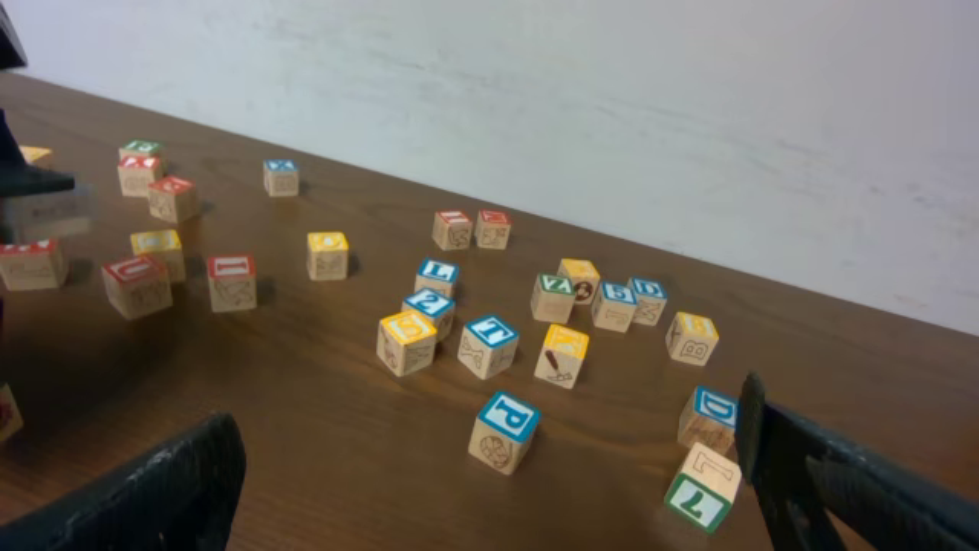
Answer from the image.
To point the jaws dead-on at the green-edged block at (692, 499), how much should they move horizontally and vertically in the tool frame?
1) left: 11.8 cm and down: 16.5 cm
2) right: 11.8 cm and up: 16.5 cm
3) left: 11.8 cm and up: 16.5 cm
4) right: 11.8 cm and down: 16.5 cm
4) right: 11.8 cm and down: 16.5 cm
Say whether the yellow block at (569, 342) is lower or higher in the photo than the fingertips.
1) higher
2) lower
1) higher
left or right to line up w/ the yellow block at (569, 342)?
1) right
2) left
1) right
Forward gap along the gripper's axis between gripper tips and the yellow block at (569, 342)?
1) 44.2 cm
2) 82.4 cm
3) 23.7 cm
3) 23.7 cm
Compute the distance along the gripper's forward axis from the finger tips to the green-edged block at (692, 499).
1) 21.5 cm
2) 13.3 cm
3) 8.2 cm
2) 13.3 cm
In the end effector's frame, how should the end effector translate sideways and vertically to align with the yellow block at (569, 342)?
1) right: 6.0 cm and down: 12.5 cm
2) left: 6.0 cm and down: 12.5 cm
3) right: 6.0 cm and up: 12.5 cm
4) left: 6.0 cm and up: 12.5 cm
1) right: 6.0 cm and down: 12.5 cm
